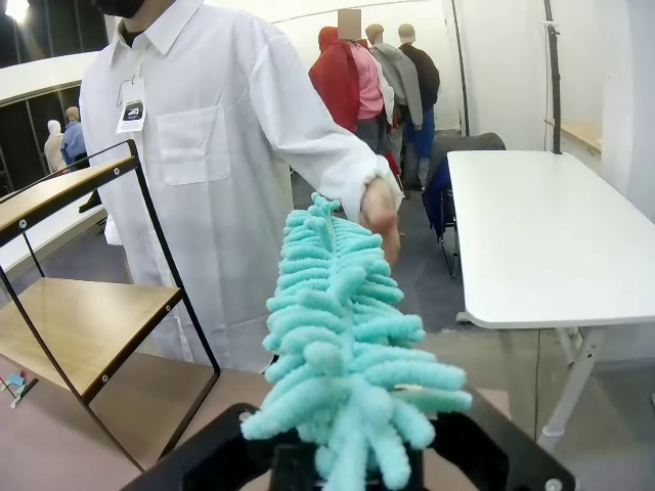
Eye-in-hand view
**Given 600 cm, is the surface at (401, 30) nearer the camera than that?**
Yes.

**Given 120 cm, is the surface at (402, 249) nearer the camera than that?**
No.

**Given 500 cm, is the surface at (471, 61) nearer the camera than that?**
Yes.

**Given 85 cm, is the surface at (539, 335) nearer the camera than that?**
No.

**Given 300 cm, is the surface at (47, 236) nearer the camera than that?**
Yes.

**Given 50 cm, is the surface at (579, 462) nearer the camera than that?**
No.

